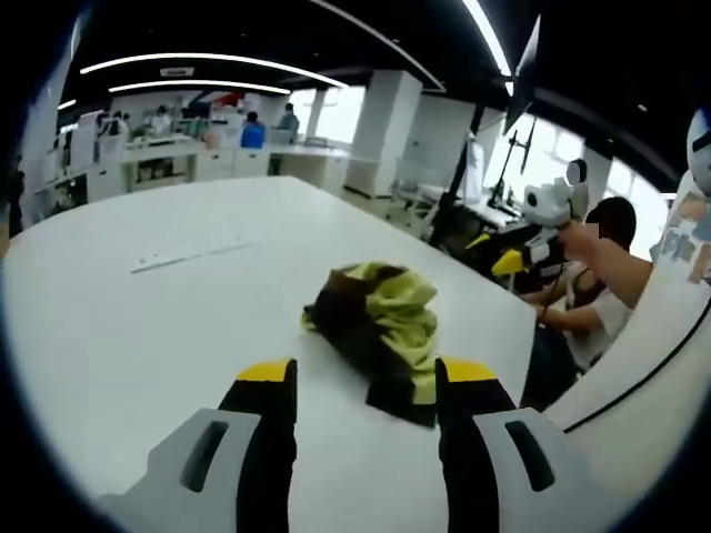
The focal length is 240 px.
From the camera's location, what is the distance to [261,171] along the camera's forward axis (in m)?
2.151

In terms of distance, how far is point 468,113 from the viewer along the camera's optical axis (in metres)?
3.636

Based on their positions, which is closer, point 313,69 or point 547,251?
point 547,251

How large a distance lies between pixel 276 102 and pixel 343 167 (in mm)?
4111

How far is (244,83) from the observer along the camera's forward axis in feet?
13.805

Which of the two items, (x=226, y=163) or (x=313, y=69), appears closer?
(x=226, y=163)

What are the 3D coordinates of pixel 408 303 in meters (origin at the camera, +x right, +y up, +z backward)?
(0.052, -0.050, -0.279)

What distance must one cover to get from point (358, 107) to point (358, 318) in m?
5.395

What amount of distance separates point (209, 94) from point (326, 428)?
22.597 feet

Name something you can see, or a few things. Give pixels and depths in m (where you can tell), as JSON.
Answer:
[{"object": "crumpled garment", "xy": [379, 322], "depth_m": 0.276}, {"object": "white table", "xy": [143, 322]}]

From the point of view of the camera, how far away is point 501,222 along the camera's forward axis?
2.153 feet

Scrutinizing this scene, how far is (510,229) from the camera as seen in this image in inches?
13.07

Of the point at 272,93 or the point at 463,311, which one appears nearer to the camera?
the point at 463,311

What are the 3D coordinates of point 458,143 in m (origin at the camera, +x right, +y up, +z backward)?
(1.796, 2.295, -3.919)

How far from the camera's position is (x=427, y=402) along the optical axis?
233 millimetres

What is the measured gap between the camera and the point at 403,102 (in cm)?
351.2

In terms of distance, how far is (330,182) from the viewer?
9.861 feet

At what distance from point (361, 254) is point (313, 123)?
19.401 feet
